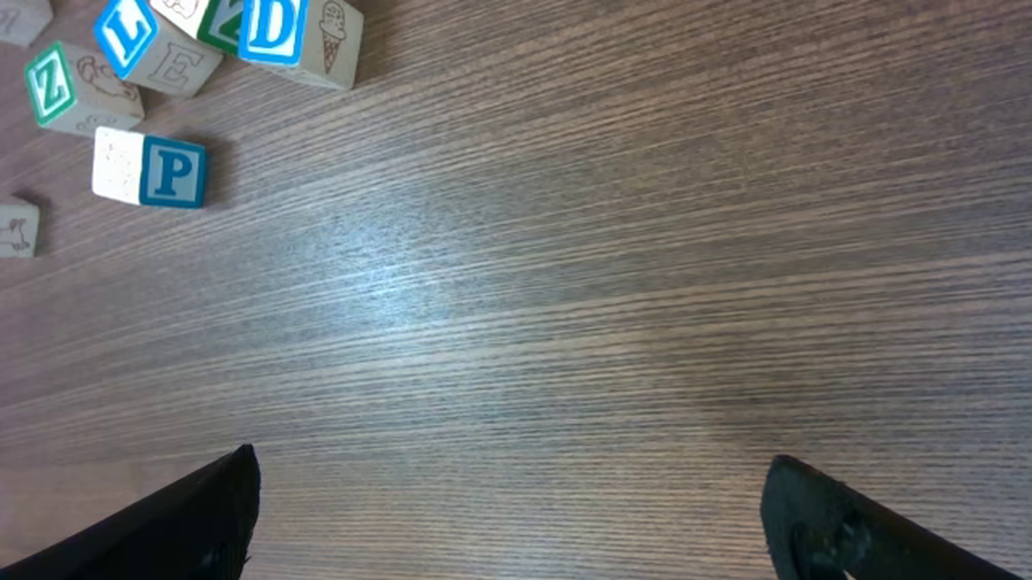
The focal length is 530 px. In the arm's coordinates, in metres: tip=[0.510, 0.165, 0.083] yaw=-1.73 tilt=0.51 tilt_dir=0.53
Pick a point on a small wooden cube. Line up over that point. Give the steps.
Small wooden cube: pixel (149, 168)
Spot straight below the gripper: (601, 379)
Offset right in the image ≈ -0.187 m
Offset up in the image ≈ 0.078 m
Image right, in the arm's axes = (cos(yaw), sin(yaw)) = (cos(-1.73), sin(-1.73)) = (-0.159, -0.987)
Image up, in the arm's axes = (-sin(yaw), cos(yaw)) = (0.987, -0.159)
Move = offset right · image right + offset up · image up = -0.187 · (-0.159, -0.987) + 0.078 · (0.987, -0.159) = (0.107, 0.172) m
Target = tip + move = (0.510, 0.165) + (0.107, 0.172) = (0.617, 0.337) m
Distance to move = √(0.107² + 0.172²) = 0.203 m
Lined up before moving (within 0.02 m)? 0.203 ≥ 0.02, so no
